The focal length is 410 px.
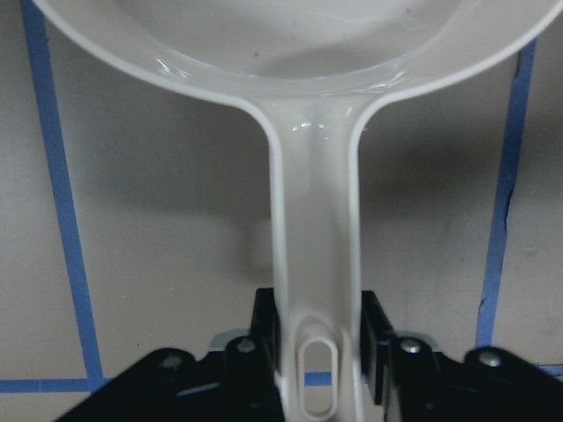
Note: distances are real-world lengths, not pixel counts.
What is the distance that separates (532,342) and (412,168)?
13.9cm

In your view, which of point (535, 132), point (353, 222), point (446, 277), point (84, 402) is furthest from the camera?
point (446, 277)

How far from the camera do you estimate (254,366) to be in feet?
0.33

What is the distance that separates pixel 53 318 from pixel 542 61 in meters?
0.30

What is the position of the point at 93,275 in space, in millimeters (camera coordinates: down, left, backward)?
(37, 110, -231)

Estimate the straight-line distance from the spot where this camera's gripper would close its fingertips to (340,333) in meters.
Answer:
0.01

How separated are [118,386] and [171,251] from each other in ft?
0.46

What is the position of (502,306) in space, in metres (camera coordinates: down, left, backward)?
(0.058, -0.128, -0.245)

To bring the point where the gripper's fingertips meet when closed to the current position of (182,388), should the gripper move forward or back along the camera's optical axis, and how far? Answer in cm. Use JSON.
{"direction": "back", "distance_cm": 6.0}

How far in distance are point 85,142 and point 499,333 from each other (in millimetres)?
260

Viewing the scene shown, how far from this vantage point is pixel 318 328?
0.15 meters

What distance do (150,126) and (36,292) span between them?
0.388 ft

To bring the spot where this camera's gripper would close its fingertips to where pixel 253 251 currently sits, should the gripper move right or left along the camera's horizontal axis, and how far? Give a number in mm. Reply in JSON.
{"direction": "left", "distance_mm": 31}

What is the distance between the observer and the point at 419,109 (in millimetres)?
211

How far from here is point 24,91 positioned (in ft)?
0.66

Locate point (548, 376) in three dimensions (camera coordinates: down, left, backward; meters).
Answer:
(0.039, -0.061, -0.096)

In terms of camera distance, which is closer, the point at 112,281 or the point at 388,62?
the point at 388,62

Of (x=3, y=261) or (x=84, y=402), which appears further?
(x=3, y=261)

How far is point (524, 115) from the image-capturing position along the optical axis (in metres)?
0.21

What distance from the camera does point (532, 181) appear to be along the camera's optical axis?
0.733 ft

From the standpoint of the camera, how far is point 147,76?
142 mm

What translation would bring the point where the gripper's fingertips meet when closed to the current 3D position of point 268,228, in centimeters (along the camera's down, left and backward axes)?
(-2.9, 2.2, -6.7)

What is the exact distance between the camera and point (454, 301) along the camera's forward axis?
24.3 centimetres

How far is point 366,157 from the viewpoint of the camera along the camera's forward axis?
0.711ft

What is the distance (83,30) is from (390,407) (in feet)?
0.51

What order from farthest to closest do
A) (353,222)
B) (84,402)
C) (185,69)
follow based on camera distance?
(185,69) > (353,222) > (84,402)
